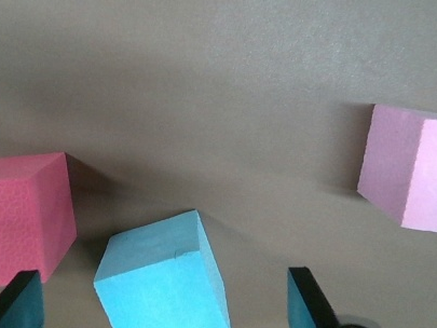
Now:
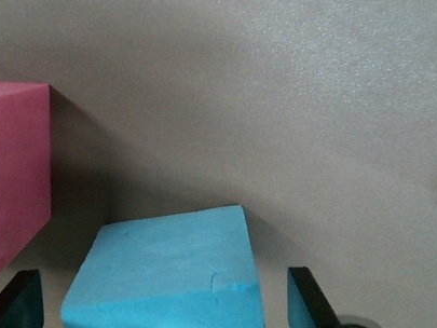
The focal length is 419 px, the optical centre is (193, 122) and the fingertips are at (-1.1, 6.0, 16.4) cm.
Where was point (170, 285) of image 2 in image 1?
[153, 260]
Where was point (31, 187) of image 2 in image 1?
[64, 216]
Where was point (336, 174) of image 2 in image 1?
[252, 181]
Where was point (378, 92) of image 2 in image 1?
[269, 127]
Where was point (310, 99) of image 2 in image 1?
[227, 138]
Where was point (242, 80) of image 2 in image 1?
[184, 132]
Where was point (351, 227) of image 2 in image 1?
[267, 213]
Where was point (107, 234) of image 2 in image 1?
[115, 240]
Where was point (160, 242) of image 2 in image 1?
[147, 239]
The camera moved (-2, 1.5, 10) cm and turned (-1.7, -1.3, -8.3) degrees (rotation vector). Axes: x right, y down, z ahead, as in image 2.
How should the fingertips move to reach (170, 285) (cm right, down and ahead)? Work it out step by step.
In image 1: (153, 260)
Lens distortion: small
With the camera's turn undone = (153, 260) rotated by (1.7, 1.3, 8.3) degrees = (144, 240)
Parallax in y = 240 − 285 = -45 px
Pixels from centre = 240 − 122 = 118 px
Depth = (focal length × move down − pixels from centre × move ahead) / parallax = (419 × 1.5 − 118 × 10) / (-45) = (628.5 − 1180) / (-45) = -551.5 / (-45) = 12.3 cm
Right of the camera = (x − centre x) × depth / focal length = (170 − 193) × 12.3 / 419 = -0.7 cm
Down from the camera = (y − centre y) × depth / focal length = (285 − 122) × 12.3 / 419 = 4.8 cm
Offset = (right, down, depth) − fingertips = (-0.7, 4.8, 12.3) − (-1.1, 6.0, 16.4) = (0.4, -1.2, -4.1) cm
Would closing now pinch that exact spot? maybe
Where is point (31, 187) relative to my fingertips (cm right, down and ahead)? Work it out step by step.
In image 1: (64, 216)
Lens distortion: small, but the point shifts too little to triangulate reliably
Depth by eye ≈ 15.7 cm
Right of the camera = (x − centre x) × depth / focal length = (31 − 193) × 15.7 / 419 = -6.1 cm
Down from the camera = (y − centre y) × depth / focal length = (187 − 122) × 15.7 / 419 = 2.4 cm
Offset = (right, down, depth) − fingertips = (-6.1, 2.4, 15.7) − (-1.1, 6.0, 16.4) = (-5.0, -3.6, -0.7) cm
Would closing now pinch that exact spot? no
